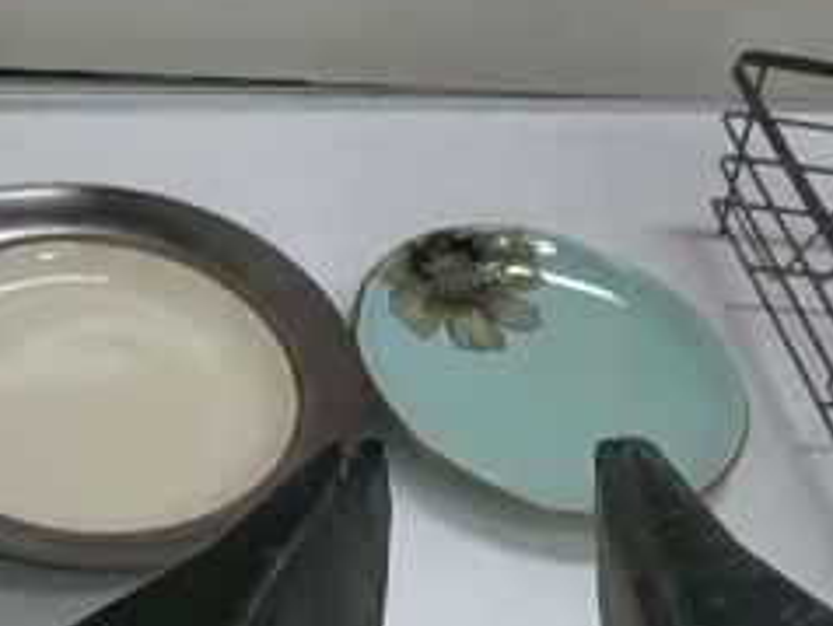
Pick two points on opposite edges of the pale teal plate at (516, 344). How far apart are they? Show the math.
True span ≈ 19.6 cm
Edge pixels: (365, 284), (736, 457)
Span in pixels = √((736 - 365)² + (457 - 284)²) = 409 px
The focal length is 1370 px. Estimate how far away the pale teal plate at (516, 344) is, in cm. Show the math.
Distance from the camera = focal length × true span / span in pixels = 1370 × 19.6 / 409 = 65.7 cm
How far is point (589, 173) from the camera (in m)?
0.84
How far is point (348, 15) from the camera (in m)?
0.82
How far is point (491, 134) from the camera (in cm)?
83.8
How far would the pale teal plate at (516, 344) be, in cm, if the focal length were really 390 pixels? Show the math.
Distance from the camera = focal length × true span / span in pixels = 390 × 19.6 / 409 = 18.7 cm
